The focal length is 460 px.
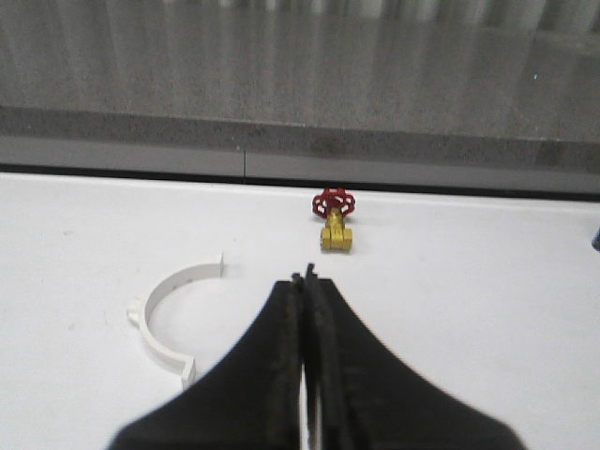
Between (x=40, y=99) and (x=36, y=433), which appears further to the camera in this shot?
(x=40, y=99)

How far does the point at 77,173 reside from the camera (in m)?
0.614

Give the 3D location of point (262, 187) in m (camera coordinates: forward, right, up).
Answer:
(0.618, -0.051, 0.023)

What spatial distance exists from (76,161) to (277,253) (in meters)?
0.302

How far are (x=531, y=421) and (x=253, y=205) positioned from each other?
0.365m

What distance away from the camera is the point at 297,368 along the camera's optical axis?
83 millimetres

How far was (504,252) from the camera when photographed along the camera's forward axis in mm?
535

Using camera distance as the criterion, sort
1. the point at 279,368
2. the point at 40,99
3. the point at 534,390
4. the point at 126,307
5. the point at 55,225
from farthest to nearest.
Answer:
the point at 40,99 > the point at 55,225 > the point at 126,307 > the point at 534,390 > the point at 279,368

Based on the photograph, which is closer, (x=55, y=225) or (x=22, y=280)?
(x=22, y=280)

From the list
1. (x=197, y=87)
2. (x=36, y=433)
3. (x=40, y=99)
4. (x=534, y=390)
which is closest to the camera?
(x=36, y=433)

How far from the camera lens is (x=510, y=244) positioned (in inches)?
21.61

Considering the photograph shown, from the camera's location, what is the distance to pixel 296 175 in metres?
0.617

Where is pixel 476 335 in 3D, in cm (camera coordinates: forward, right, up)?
(43.4, 16.5, -12.3)

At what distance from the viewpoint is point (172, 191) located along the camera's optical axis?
59.5 cm

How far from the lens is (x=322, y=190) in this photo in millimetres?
617

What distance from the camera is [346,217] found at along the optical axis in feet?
1.882

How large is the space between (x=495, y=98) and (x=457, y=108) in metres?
0.084

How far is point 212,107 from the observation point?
581 mm

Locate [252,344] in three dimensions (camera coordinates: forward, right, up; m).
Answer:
(0.089, -0.009, -0.027)

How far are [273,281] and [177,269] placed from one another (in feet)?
0.318

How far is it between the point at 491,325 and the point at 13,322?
0.442 m

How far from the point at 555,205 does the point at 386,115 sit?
26.0cm

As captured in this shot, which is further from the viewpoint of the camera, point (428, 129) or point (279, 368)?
point (428, 129)
